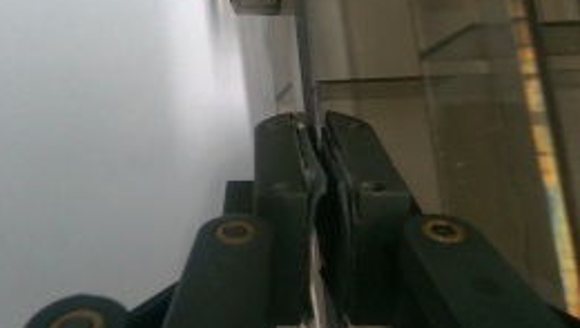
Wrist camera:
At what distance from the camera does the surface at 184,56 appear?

12.3 centimetres

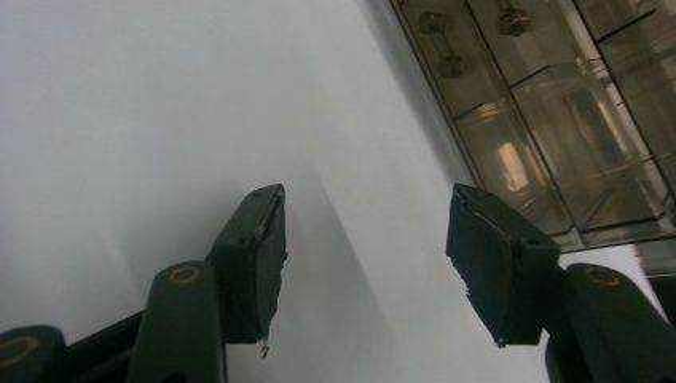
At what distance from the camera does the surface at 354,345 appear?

12.6 centimetres

